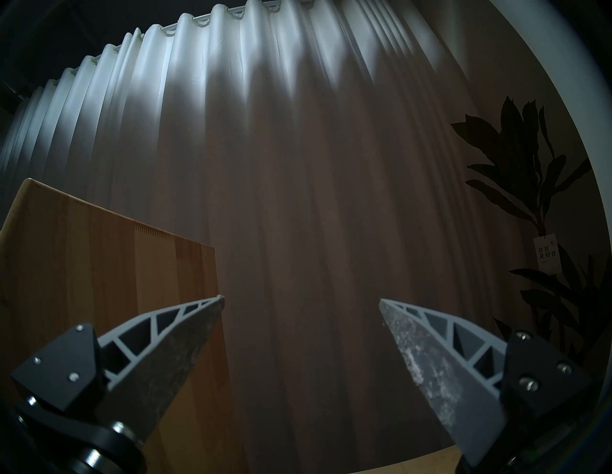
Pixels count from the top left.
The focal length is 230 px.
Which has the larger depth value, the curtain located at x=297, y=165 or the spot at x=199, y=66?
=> spot at x=199, y=66
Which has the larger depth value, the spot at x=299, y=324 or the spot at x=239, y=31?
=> spot at x=239, y=31
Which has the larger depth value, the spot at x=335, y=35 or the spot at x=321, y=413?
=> spot at x=335, y=35
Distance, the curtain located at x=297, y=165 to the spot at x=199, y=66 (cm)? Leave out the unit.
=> 83.0
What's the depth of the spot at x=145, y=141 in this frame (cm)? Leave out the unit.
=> 101.3
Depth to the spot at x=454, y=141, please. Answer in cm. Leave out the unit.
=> 93.5
